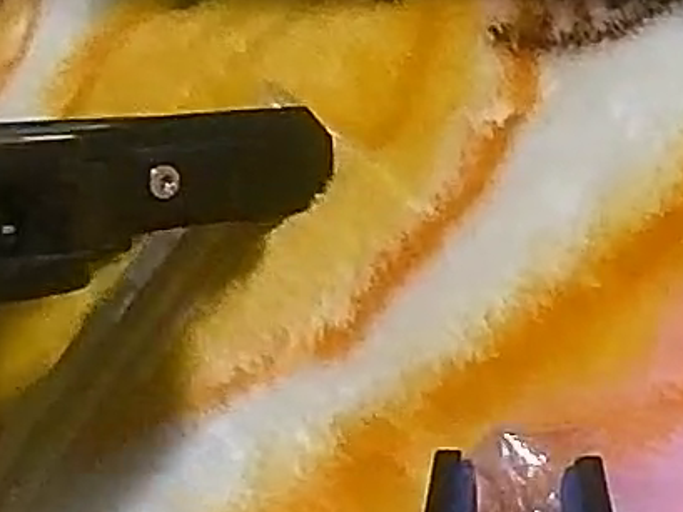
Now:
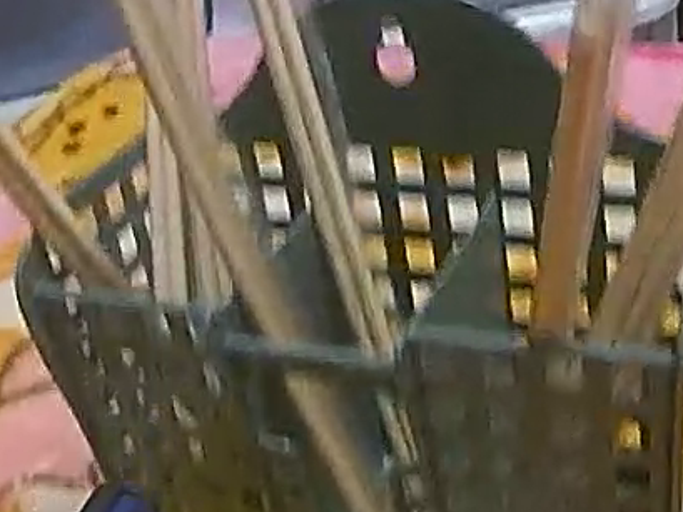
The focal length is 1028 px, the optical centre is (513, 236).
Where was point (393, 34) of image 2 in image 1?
out of view
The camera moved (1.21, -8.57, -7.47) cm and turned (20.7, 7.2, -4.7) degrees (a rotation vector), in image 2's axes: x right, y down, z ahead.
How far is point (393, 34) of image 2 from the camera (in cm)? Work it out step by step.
Same point in image 1: out of view, so can't triangulate
Depth by eye ~ 26.7 cm
